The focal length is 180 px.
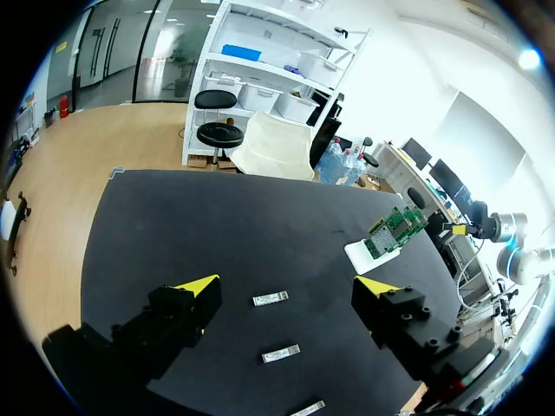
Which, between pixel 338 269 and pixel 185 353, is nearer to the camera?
pixel 185 353

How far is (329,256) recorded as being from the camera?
0.375 metres

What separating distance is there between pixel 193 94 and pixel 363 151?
8.286 feet

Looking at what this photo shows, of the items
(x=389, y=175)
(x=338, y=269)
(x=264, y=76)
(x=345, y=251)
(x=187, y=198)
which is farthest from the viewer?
(x=389, y=175)

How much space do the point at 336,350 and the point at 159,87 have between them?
3690 mm

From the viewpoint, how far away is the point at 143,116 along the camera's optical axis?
5.355ft

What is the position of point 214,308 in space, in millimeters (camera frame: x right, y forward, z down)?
(-44, 95, 59)

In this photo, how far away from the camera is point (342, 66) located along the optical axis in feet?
4.654

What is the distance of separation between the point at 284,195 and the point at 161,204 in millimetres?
281

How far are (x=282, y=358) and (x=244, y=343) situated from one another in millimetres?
60

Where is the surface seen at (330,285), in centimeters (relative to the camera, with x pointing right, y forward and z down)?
(8.6, 32.4, 14.2)

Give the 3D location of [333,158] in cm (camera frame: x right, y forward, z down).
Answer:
(55.3, 202.0, -63.0)

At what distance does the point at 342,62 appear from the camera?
1.389 m

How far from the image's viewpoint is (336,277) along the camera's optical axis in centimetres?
34.2

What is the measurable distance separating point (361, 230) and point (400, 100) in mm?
2791

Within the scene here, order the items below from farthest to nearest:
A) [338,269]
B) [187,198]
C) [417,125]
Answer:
[417,125]
[338,269]
[187,198]

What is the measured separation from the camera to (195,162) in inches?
57.66

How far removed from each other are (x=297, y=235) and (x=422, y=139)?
362.6 cm

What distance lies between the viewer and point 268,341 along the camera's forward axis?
0.696 ft

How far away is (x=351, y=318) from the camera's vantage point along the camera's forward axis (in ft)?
0.942

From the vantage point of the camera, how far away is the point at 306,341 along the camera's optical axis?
0.231 metres

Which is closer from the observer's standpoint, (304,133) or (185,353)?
(185,353)
